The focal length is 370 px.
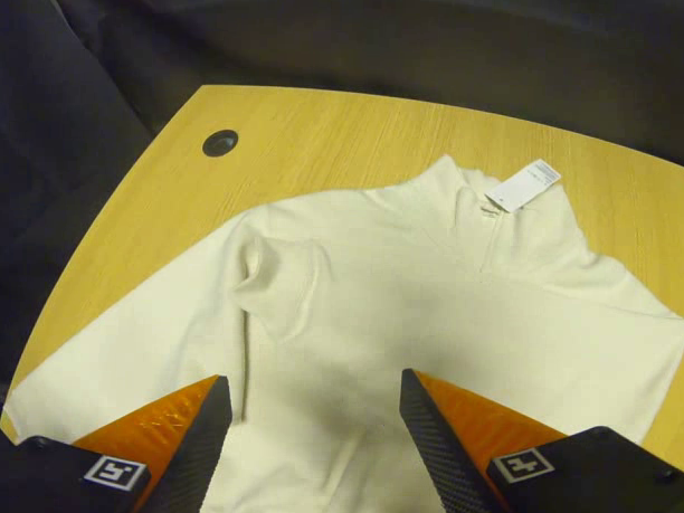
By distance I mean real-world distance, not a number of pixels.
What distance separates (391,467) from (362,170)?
36.3cm

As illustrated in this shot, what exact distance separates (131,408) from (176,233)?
25.2 centimetres

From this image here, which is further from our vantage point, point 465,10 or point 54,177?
point 54,177

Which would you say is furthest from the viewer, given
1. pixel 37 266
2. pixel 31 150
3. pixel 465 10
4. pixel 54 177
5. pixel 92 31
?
pixel 37 266

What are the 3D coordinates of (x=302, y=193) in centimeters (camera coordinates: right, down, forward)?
(-4.7, -8.4, 41.9)

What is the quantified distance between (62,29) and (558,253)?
2.914 feet

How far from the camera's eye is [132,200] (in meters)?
0.47

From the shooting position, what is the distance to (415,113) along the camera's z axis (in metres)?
0.46

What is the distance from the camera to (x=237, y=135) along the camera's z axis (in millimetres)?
493

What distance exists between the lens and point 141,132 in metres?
0.67

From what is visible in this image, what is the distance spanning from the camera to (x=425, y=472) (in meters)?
0.24

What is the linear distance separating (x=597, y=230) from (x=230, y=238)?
41.6 centimetres

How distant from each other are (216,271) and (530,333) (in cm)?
32.2

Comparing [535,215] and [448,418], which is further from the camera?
[535,215]

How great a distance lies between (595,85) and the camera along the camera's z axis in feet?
1.02

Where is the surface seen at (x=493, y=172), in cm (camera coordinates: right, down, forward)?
(18.4, -11.0, 39.3)

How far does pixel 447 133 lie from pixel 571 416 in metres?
0.40

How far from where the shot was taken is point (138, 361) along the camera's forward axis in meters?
0.34

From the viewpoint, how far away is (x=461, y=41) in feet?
1.11

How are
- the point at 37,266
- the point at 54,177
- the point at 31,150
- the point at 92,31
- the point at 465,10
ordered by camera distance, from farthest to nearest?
1. the point at 37,266
2. the point at 54,177
3. the point at 31,150
4. the point at 92,31
5. the point at 465,10

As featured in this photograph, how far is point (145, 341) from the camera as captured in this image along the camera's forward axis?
1.141ft

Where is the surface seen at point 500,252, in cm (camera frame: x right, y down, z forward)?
(15.9, -0.3, 33.5)

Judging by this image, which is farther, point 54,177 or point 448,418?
point 54,177
